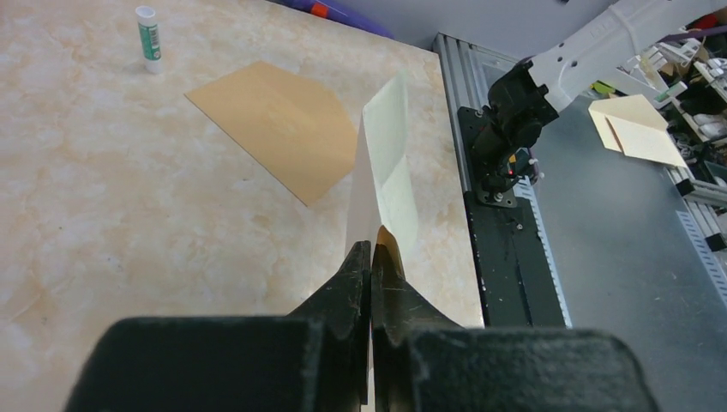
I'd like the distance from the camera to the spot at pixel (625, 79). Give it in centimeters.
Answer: 84.3 cm
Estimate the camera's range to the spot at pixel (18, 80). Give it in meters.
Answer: 0.412 m
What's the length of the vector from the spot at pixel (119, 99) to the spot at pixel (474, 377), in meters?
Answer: 0.534 m
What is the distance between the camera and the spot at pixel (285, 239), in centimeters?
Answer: 42.0 cm
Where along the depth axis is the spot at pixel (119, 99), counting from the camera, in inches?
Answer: 17.4 in
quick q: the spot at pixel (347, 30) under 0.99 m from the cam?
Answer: Yes
